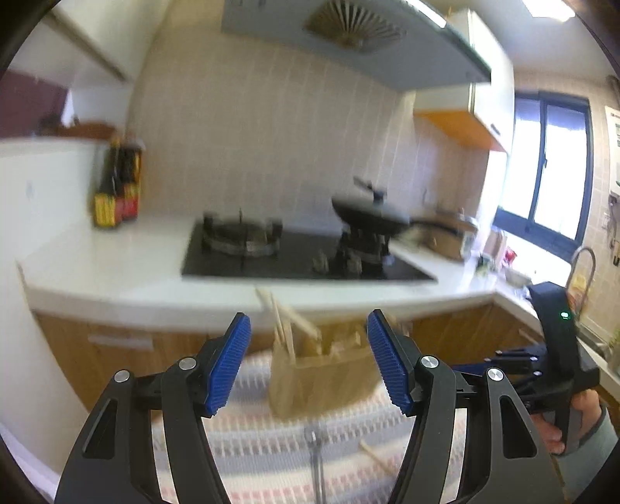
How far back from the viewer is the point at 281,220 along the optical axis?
0.977 m

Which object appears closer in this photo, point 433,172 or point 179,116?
point 179,116

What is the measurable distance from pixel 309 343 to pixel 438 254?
3.548ft

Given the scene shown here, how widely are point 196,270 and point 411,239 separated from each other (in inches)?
46.49

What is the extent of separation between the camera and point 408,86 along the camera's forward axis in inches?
33.23

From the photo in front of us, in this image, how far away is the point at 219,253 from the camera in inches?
21.12

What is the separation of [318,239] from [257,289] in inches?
18.24

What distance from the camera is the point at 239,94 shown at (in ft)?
2.338

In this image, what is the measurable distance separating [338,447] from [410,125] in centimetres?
130.4

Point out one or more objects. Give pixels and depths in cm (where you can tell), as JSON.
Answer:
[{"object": "wok", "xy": [371, 218], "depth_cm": 68.6}, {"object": "sink tap", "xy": [593, 262]}, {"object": "black gas hob", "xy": [294, 256], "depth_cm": 63.9}, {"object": "white counter", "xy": [116, 271], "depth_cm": 34.8}, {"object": "metal utensil", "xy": [316, 461], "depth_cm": 23.9}, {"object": "striped cloth", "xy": [271, 458], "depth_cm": 23.4}]

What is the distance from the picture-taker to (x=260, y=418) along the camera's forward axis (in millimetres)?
294

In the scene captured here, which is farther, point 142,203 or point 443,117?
point 443,117

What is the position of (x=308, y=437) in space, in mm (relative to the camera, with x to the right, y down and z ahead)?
(-2, 265, 278)

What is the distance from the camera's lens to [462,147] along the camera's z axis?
1.204 meters

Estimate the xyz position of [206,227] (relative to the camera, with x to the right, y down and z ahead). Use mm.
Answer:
(-288, -82, 616)

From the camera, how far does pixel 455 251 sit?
1.075 metres

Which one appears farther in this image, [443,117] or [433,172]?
[433,172]

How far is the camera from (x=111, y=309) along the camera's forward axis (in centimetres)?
27.8
